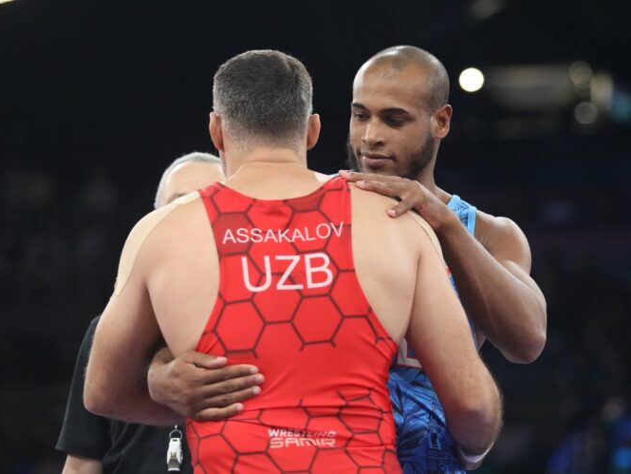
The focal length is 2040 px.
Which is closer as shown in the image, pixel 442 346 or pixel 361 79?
pixel 442 346

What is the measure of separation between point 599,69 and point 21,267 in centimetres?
940

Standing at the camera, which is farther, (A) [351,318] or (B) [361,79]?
(B) [361,79]

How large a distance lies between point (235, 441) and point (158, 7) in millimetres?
14855

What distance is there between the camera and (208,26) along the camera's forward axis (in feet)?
65.7

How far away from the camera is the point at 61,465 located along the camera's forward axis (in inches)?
773

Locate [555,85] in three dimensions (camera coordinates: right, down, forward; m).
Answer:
(3.58, -2.26, 30.40)

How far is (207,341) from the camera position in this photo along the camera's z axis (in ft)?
15.6

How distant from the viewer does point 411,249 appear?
4.98 meters

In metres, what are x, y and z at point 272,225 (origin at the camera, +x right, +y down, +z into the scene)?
(-0.10, -0.03, 4.83)

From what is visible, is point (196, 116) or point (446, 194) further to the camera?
point (196, 116)

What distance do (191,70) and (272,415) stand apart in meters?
17.9

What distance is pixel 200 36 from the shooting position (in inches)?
806

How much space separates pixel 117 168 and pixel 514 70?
620 cm

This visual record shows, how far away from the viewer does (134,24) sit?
786 inches

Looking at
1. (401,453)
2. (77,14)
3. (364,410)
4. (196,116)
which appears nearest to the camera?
(364,410)

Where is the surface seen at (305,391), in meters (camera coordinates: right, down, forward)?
(-0.02, 0.35, 4.65)

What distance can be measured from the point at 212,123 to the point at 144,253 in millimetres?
581

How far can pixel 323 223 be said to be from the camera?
15.9ft

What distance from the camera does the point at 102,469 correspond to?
6744mm

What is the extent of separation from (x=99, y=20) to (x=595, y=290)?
768cm

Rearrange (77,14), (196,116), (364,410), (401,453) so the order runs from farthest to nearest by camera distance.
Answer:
(196,116)
(77,14)
(401,453)
(364,410)

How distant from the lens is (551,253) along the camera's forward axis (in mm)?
25651
